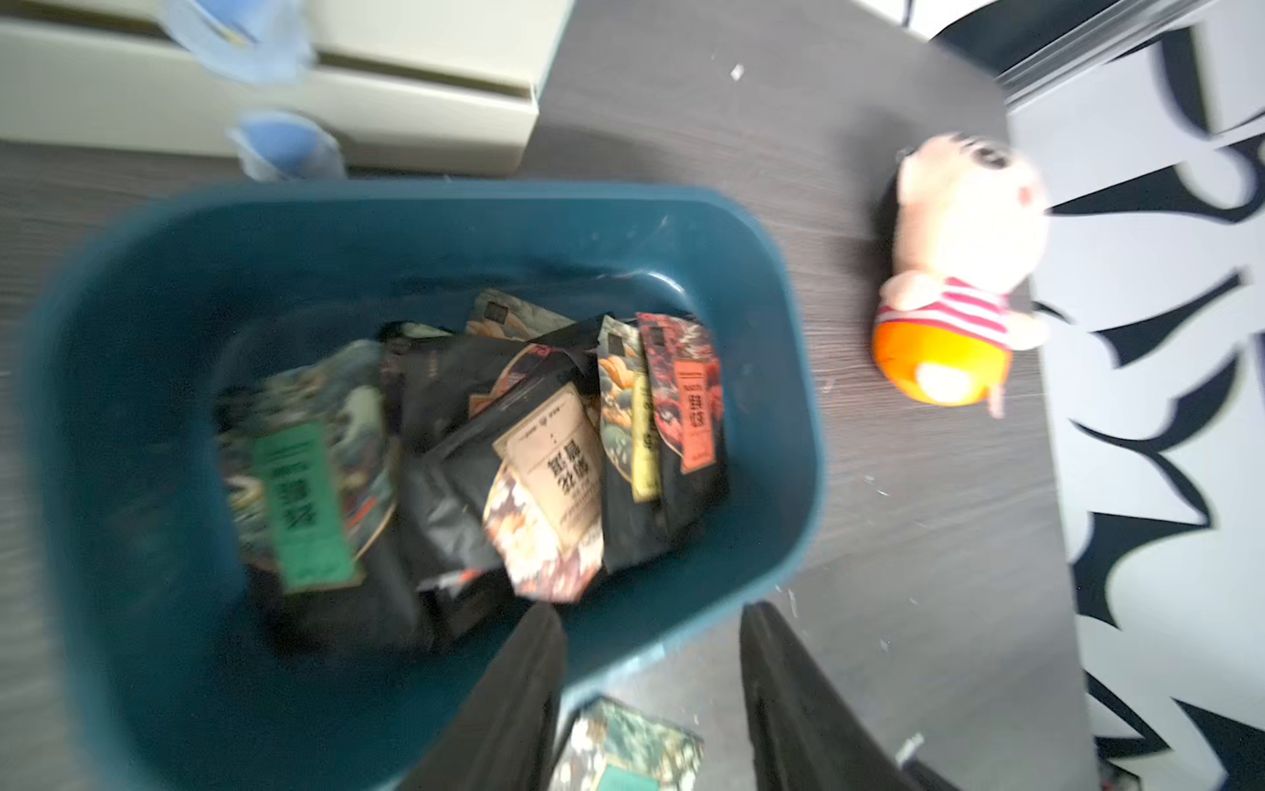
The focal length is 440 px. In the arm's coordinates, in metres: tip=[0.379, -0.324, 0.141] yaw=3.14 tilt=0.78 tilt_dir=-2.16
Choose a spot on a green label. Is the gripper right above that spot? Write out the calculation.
Green label: at (302, 500)
Spot straight below the gripper: (544, 565)
Gap right in the picture ≈ -0.074 m
Gap up in the picture ≈ 0.023 m
Picture right, in the arm's axes = (cos(yaw), sin(yaw)) = (cos(3.14), sin(3.14)) = (-1.000, 0.002)
Picture up, in the arm's axes = (-sin(yaw), cos(yaw)) = (-0.002, -1.000)
Move = gap right × picture right + gap up × picture up = -0.074 × (-1.000, 0.002) + 0.023 × (-0.002, -1.000) = (0.074, -0.023) m
Target = tip + move = (0.379, -0.324) + (0.074, -0.023) = (0.453, -0.347) m
Length of the move = √(0.074² + (-0.023)²) = 0.077 m
Lined up (within 0.02 m)? 0.077 ≥ 0.02, so no
